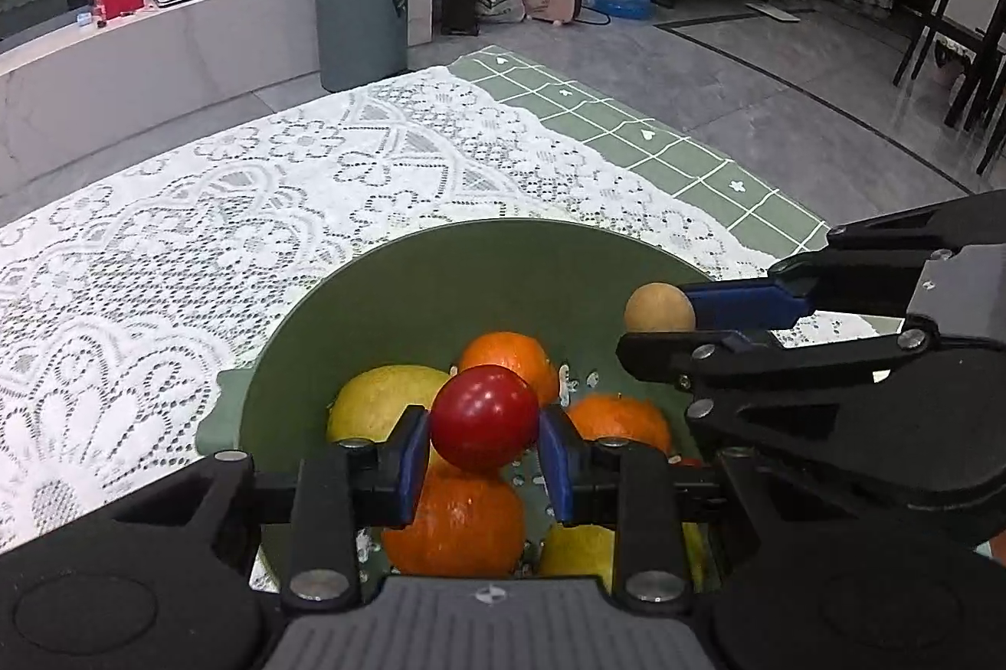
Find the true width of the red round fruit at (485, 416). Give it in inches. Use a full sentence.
The red round fruit at (485, 416) is approximately 1.2 inches in width.
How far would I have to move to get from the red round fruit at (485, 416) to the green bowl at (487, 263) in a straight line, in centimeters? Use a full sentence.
A string stretched from the red round fruit at (485, 416) to the green bowl at (487, 263) would measure 11.3 centimeters.
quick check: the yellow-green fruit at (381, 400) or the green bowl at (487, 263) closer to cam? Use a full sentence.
Comparing the yellow-green fruit at (381, 400) and the green bowl at (487, 263), the smaller distance from the camera belongs to the yellow-green fruit.
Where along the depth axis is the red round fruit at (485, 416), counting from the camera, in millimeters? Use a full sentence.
The range from the camera to the red round fruit at (485, 416) is 146 millimeters.
